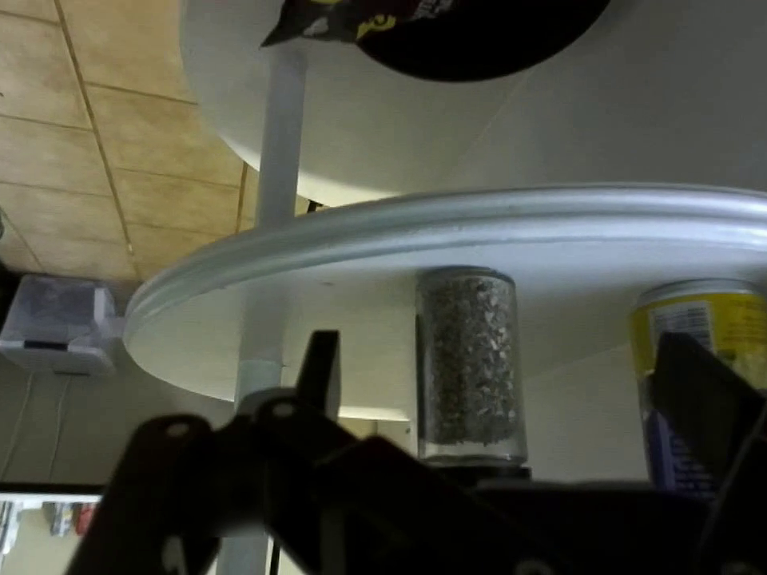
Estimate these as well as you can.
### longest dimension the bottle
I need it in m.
approximately 0.081 meters

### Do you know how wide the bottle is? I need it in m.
approximately 0.041 meters

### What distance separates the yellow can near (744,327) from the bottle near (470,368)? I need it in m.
approximately 0.117 meters

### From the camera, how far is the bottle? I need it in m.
approximately 0.228 meters

